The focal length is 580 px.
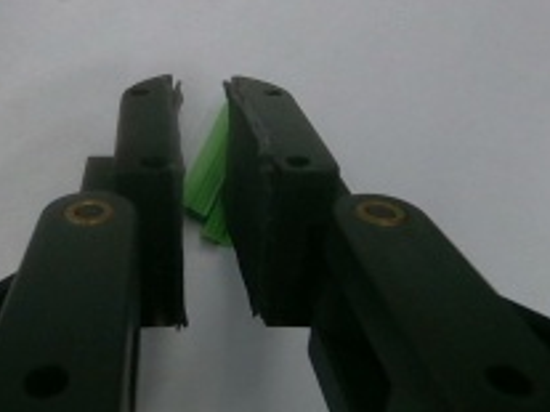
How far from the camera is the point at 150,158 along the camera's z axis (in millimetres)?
82

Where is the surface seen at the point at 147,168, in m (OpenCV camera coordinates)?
(-0.018, -0.005, 0.080)

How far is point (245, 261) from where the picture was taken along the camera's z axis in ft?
0.309

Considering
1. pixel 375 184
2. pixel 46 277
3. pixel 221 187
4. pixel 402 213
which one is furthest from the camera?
pixel 375 184

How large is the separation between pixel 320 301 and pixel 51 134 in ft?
0.198

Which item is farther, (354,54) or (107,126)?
(354,54)

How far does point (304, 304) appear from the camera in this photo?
90mm

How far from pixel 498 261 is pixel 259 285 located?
6.7 cm

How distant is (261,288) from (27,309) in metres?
0.039

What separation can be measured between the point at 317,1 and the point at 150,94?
52mm

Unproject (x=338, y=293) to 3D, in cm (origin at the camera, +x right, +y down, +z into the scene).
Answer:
(0.8, 1.2, 8.2)

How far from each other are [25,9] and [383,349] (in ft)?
0.307

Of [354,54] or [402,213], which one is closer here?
[402,213]

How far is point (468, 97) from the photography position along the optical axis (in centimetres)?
13.9

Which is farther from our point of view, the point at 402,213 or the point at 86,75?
the point at 86,75

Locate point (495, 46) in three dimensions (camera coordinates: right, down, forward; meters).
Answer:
(0.050, -0.037, 0.144)

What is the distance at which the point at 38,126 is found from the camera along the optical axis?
0.106 metres

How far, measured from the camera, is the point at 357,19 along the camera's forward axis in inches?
5.24

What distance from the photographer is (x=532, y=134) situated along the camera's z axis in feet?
0.468

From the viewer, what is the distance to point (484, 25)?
0.144 m

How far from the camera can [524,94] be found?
14.4 cm

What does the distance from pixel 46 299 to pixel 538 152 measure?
0.119 m

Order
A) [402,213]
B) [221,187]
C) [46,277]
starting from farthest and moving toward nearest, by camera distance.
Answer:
[221,187] > [402,213] > [46,277]
